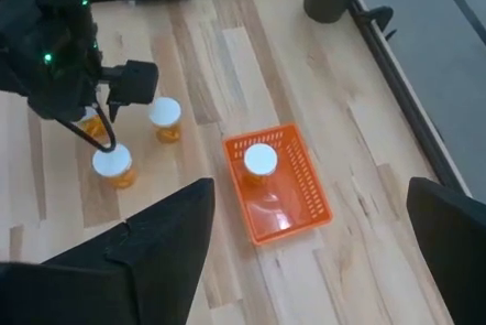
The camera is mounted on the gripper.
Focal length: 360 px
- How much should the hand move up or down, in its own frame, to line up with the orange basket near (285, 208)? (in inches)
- The TCP, moving up or down in gripper coordinates to center on the orange basket near (285, 208), needs to go 9.3 inches down.
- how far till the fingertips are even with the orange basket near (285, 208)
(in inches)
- The remaining forward travel before the fingers are even with the orange basket near (285, 208) is 14.0 inches.
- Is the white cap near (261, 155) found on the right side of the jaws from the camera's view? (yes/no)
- No.
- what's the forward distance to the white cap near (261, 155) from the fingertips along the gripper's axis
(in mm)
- Projected onto the approach axis, the distance from the fingertips to the white cap near (261, 155) comes to 346 millimeters.
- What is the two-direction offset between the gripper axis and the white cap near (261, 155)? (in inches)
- The in-plane displacement from the gripper axis to the white cap near (261, 155) amounts to 1.4 inches left and 5.8 inches down.
